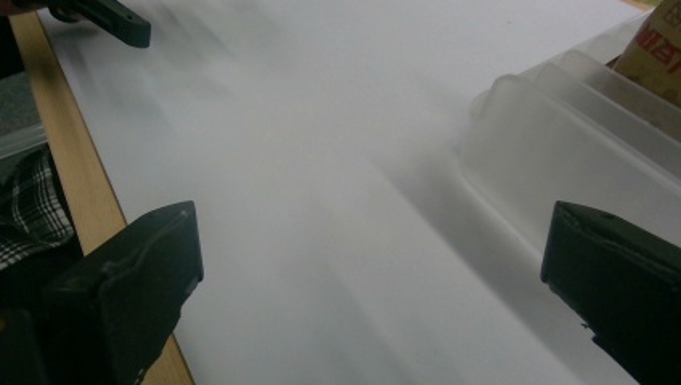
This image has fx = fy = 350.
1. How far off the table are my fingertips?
3.6 inches
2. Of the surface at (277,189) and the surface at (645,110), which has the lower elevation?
the surface at (277,189)
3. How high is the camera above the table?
7.5 inches
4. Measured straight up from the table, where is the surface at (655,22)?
3.8 inches
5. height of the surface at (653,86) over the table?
2.8 inches
